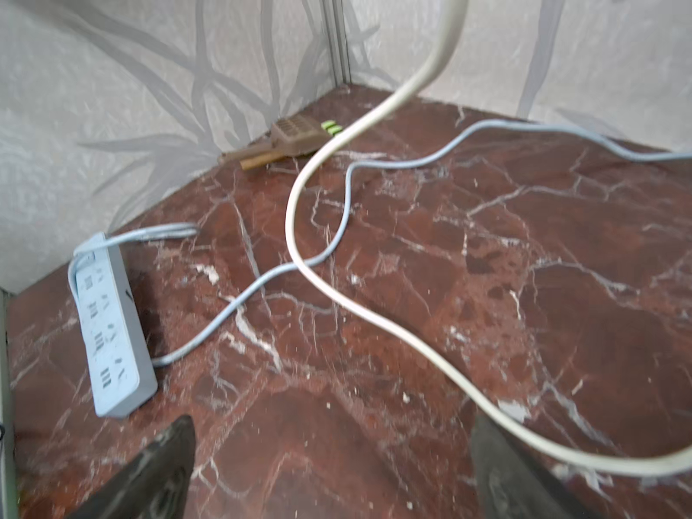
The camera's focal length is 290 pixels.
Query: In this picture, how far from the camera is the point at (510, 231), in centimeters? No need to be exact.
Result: 33 cm
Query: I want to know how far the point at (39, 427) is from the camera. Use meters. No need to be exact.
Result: 0.27 m
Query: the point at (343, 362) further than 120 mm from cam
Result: Yes
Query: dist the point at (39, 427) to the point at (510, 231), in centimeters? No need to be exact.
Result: 52 cm
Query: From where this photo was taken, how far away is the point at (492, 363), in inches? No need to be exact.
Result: 10 in
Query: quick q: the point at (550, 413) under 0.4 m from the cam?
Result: Yes
